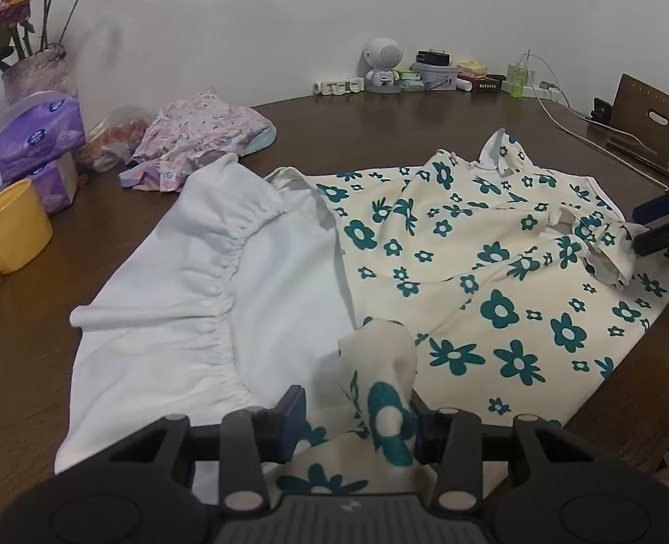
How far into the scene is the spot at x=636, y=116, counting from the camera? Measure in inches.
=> 35.4 in from the camera.
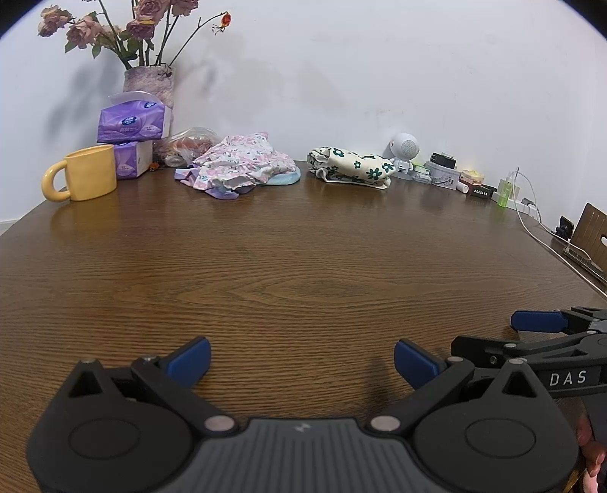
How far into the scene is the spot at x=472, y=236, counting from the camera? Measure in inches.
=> 16.4 in from the camera.
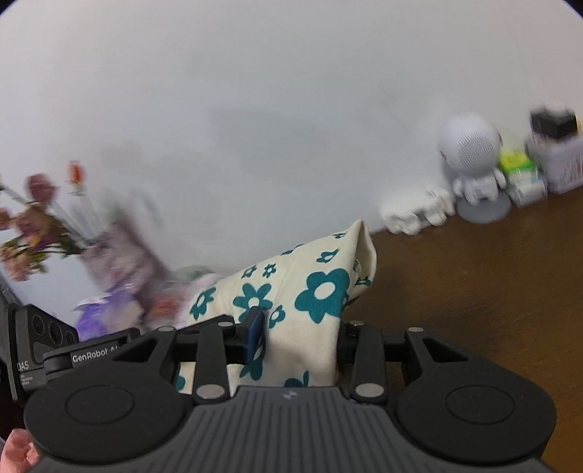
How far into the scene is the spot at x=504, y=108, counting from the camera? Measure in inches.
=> 10.0 in from the camera.
